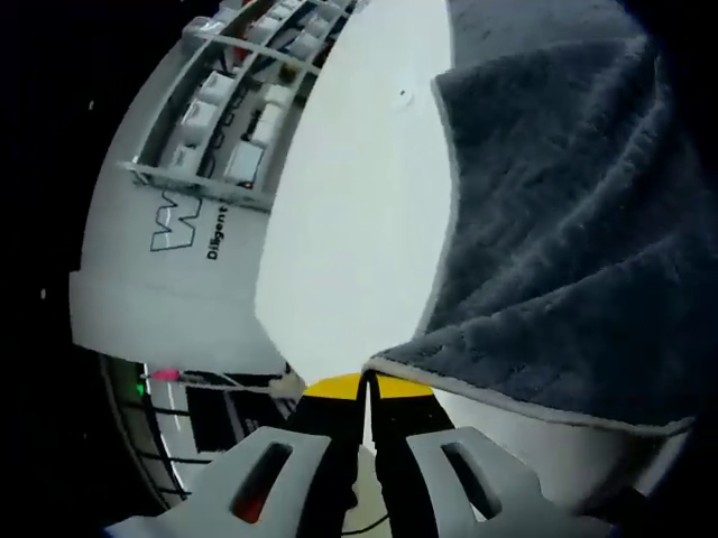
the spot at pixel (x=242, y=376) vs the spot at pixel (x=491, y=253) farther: the spot at pixel (x=242, y=376)
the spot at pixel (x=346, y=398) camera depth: 8.2 centimeters
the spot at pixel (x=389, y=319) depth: 24.0 centimeters
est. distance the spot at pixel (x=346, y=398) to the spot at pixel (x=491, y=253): 14.6 centimeters
